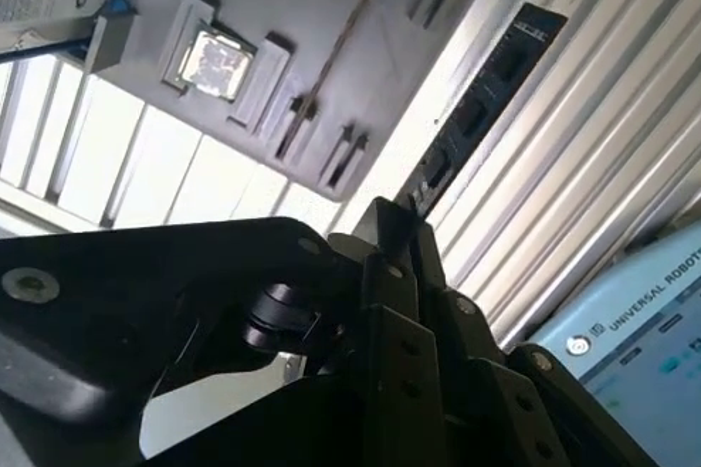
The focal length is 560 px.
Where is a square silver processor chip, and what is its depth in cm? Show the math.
Pixel: (214, 64)
Edge pixels: (189, 51), (244, 79)
Size in pixels = √((244 − 189)² + (79 − 51)²) = 62 px
Real size ≈ 3.4 cm
Depth = focal length × real size ÷ size in pixels = 560 × 3.4 ÷ 62 = 30.7 cm
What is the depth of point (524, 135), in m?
0.36
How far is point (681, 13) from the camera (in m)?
0.32
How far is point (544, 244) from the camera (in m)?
0.40
